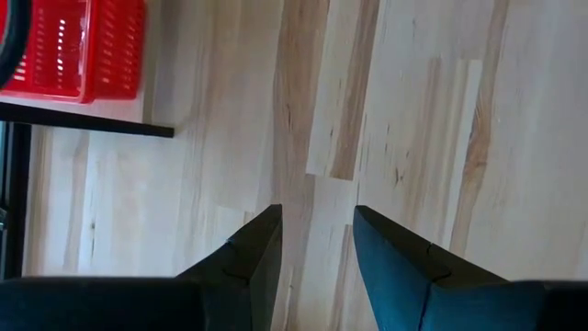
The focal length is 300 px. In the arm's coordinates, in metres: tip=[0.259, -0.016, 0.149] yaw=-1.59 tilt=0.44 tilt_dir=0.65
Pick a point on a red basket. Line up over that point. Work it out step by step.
Red basket: pixel (74, 23)
Where the gripper would land: (359, 189)
Offset right in the picture: about -0.298 m
Offset up in the picture: about 0.174 m
Picture right, in the arm's axes = (cos(yaw), sin(yaw)) = (cos(-1.59), sin(-1.59)) = (-0.019, -1.000)
Picture up, in the arm's axes = (-sin(yaw), cos(yaw)) = (1.000, -0.019)
Move = offset right * picture right + offset up * picture up = -0.298 * (-0.019, -1.000) + 0.174 * (1.000, -0.019) = (0.180, 0.295) m
New position = tip + move = (0.259, -0.016) + (0.180, 0.295) = (0.439, 0.279) m
Distance to move = sqrt(0.180^2 + 0.295^2) = 0.346 m
Already lined up (within 0.02 m)? 0.346 >= 0.02, so no
